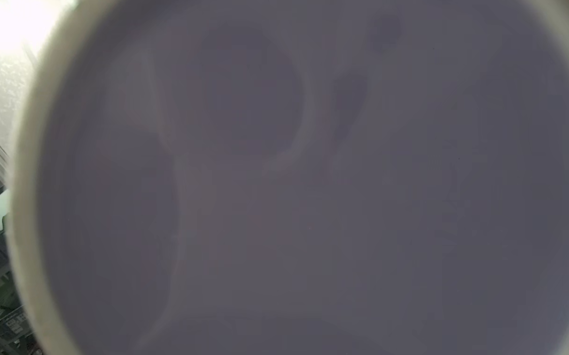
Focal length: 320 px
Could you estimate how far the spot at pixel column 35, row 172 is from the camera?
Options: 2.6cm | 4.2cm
4.2cm
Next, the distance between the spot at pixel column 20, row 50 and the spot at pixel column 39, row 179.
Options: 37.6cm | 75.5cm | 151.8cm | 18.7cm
75.5cm
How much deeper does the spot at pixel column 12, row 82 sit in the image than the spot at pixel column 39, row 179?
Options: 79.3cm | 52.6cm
52.6cm
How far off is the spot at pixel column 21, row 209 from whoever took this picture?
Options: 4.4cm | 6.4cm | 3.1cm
4.4cm
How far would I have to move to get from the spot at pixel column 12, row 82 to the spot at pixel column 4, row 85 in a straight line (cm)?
1.9cm
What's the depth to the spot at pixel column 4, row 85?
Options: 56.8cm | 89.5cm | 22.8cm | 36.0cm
56.8cm
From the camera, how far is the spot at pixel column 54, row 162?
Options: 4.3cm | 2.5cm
4.3cm
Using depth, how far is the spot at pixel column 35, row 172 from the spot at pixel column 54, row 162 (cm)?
0.3cm
